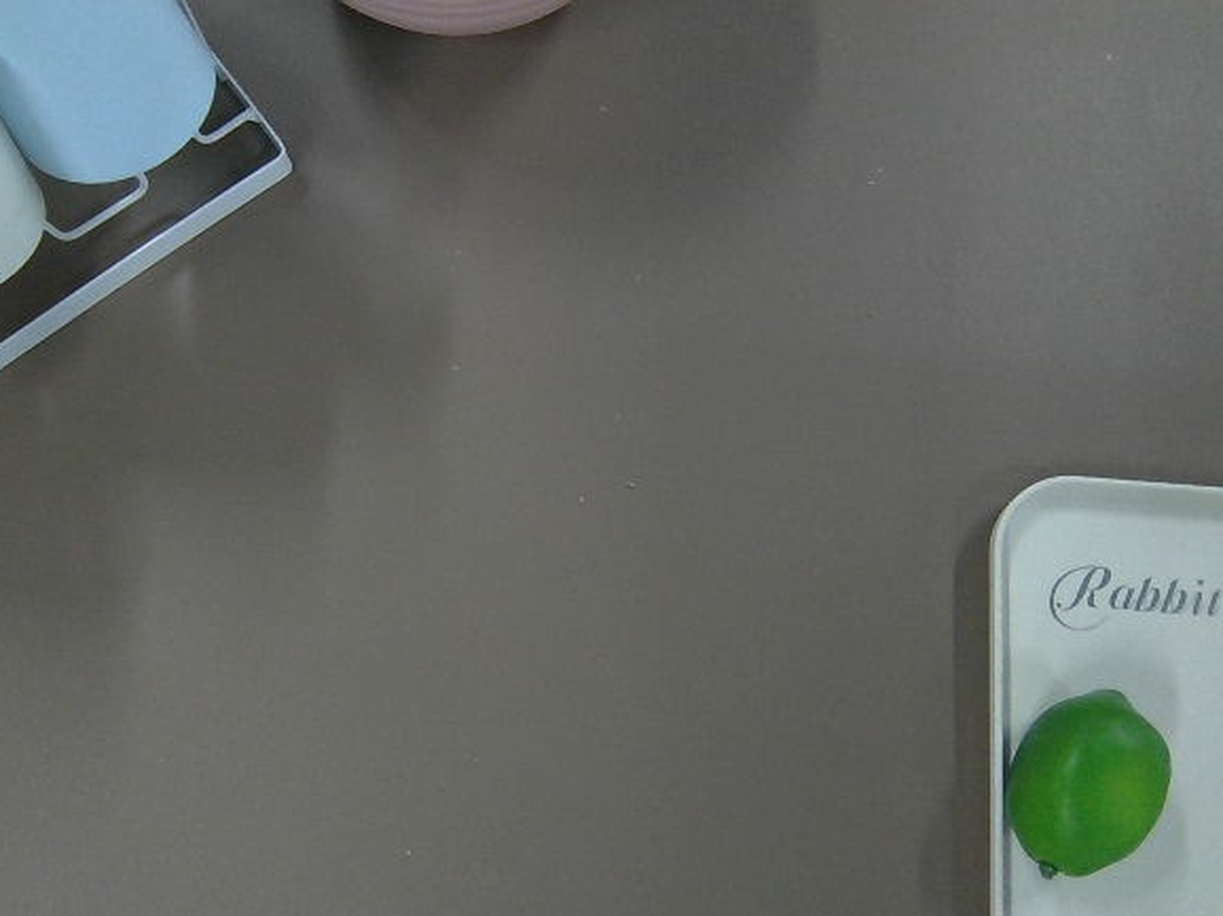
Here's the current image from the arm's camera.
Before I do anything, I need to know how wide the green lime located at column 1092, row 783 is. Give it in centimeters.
6.5 centimeters
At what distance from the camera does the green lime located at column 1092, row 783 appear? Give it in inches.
13.9 inches
